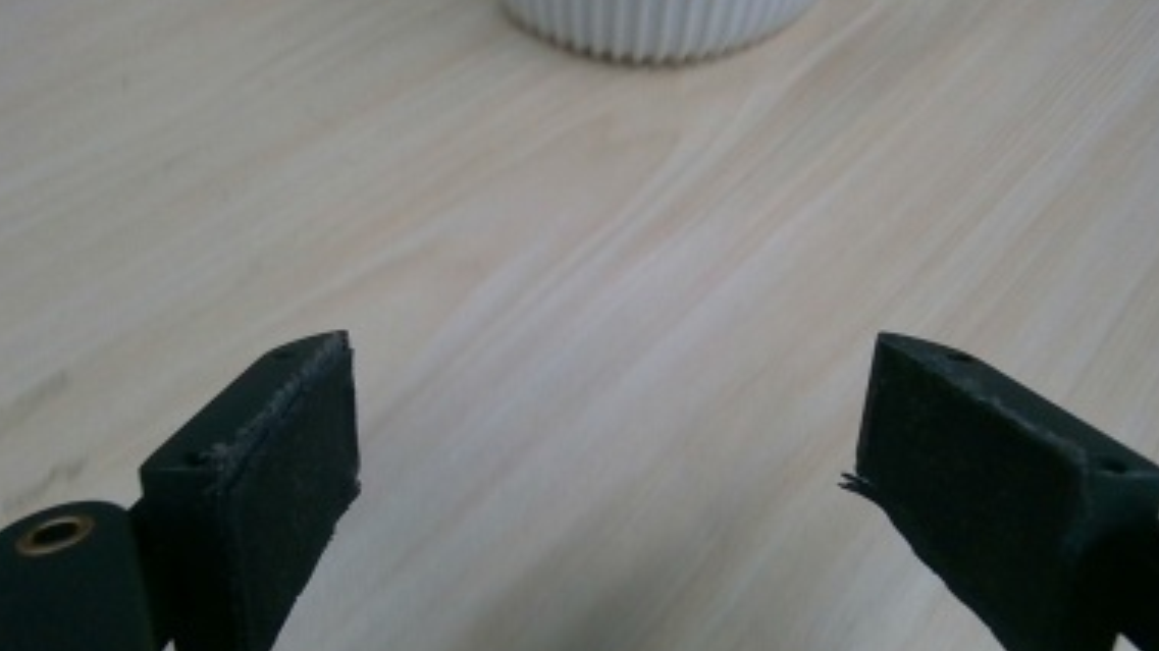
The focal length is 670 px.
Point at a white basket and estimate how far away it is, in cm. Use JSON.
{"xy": [634, 10], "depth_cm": 21.4}
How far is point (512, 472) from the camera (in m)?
0.16
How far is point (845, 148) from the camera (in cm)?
21.3
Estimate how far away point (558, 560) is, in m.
0.14
